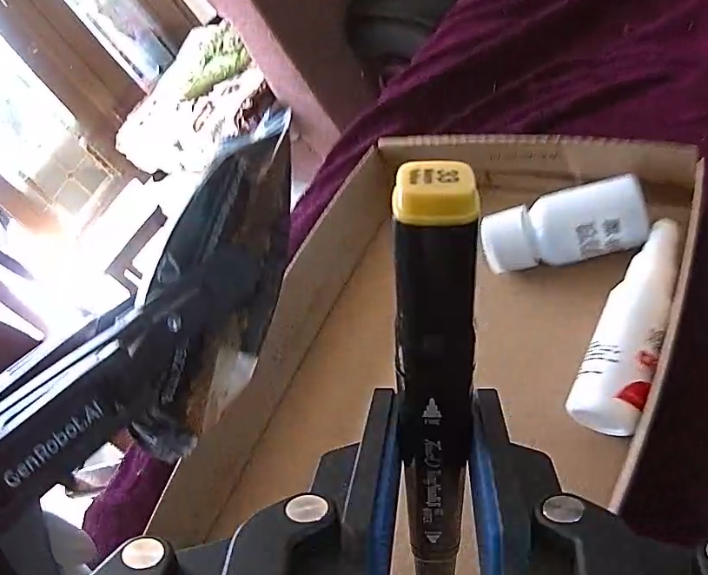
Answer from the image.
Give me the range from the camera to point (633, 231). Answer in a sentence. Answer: From the look of it, point (633, 231) is 20.5 cm from the camera.
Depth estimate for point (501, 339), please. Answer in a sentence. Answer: From the look of it, point (501, 339) is 23.8 cm from the camera.
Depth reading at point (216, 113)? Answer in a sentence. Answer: In camera coordinates, point (216, 113) has a depth of 171.2 cm.
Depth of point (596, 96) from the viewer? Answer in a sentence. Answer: The depth at point (596, 96) is 29.6 cm.
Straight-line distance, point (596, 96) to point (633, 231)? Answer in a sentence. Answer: The actual distance between point (596, 96) and point (633, 231) is close to 13.7 cm.
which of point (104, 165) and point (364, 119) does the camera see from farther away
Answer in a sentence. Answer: Of point (104, 165) and point (364, 119), the one sitting further away is point (104, 165).
